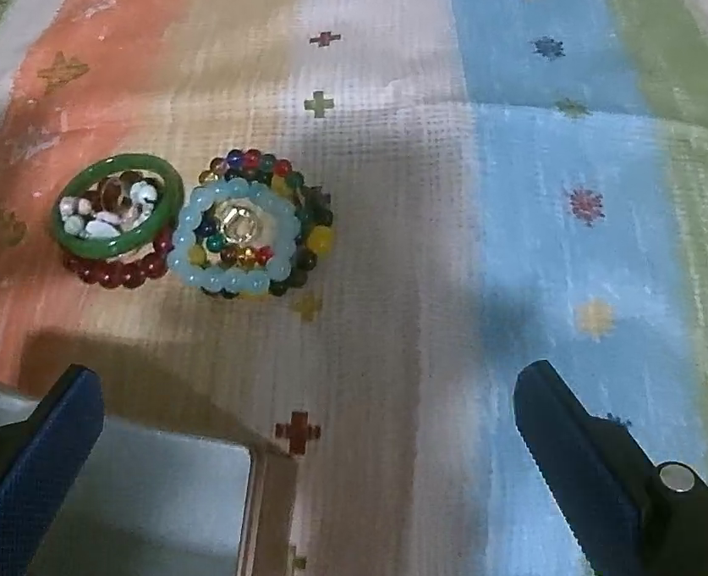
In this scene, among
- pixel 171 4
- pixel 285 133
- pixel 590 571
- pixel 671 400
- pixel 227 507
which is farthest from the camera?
pixel 171 4

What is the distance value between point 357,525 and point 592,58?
11.65 inches

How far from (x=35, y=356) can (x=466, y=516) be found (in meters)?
0.221

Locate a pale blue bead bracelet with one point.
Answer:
(235, 242)

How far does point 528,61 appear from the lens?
0.931 feet

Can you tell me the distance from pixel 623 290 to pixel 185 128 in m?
0.254

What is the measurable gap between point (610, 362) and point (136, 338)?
226mm

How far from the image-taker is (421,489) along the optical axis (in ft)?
0.676

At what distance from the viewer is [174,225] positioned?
25.5 cm

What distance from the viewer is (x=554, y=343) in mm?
226

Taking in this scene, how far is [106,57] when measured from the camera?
0.308 metres

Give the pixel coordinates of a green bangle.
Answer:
(118,217)

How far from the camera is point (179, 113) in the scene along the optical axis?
0.285 meters

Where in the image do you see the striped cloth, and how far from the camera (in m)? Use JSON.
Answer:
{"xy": [616, 84], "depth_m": 0.275}

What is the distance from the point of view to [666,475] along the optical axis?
7.1 cm

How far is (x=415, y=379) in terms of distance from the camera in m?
0.225

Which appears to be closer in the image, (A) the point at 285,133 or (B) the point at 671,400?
(B) the point at 671,400

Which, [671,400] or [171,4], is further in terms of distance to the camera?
[171,4]

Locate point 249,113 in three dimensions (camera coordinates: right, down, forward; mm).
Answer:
(-59, -99, 281)

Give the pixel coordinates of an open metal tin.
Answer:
[142,550]

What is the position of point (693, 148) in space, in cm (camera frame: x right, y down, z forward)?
(20.6, -7.7, 25.7)
